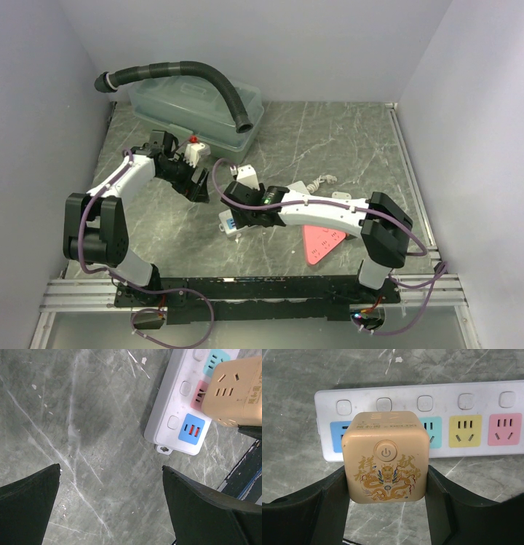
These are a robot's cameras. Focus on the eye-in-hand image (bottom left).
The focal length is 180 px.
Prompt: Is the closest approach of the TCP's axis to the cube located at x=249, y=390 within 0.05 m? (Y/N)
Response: N

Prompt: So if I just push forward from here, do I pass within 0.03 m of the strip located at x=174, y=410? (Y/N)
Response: N

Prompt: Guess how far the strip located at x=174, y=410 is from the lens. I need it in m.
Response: 0.21 m

